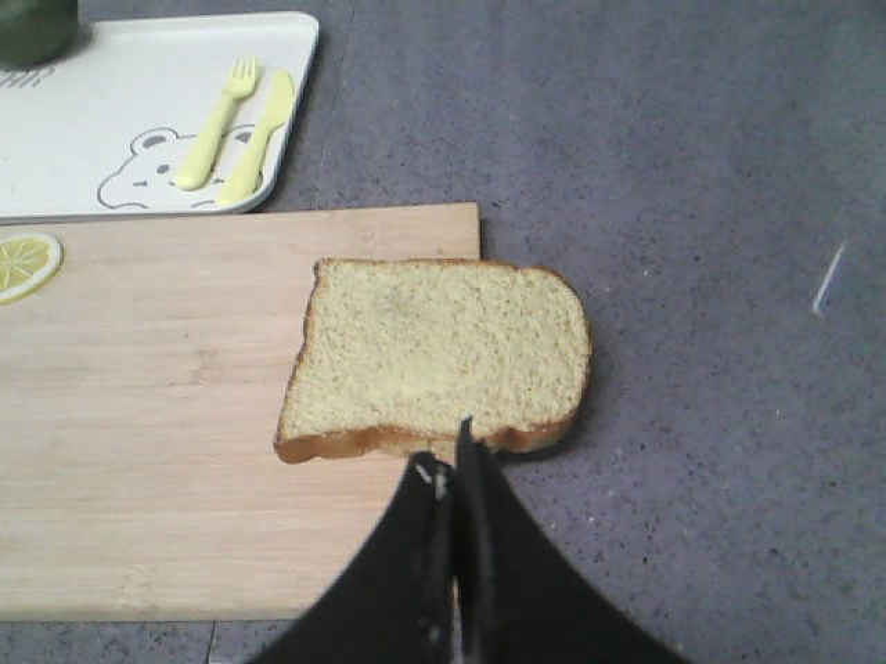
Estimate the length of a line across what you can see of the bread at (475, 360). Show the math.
True size: about 13.8 cm
Endpoints: (296, 360), (589, 360)
Size in pixels = 589 - 296 = 293 px
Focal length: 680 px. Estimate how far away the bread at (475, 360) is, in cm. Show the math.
Depth = focal length * true size / size in pixels = 680 * 13.8 / 293 = 32.0 cm
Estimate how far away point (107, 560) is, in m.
0.289
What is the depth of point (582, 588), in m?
0.073
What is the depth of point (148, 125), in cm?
52.1
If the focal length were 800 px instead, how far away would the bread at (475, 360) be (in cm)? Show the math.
Depth = focal length * true size / size in pixels = 800 * 13.8 / 293 = 37.7 cm
